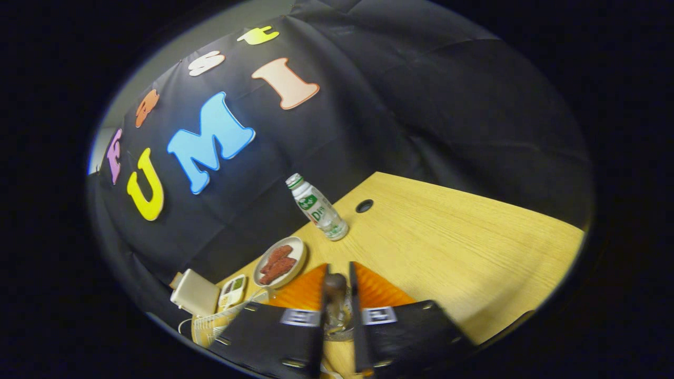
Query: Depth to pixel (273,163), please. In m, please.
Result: Roughly 0.538 meters
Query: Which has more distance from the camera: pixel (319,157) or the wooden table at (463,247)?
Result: Pixel (319,157)
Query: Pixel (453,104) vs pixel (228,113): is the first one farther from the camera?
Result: No
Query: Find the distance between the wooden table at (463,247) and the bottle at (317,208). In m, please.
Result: Roughly 0.280 meters
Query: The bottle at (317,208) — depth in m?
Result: Roughly 0.348 meters
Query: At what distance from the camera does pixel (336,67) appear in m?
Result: Roughly 0.497 meters
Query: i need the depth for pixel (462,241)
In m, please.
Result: Roughly 0.210 meters
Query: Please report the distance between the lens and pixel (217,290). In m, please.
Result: Roughly 0.450 meters
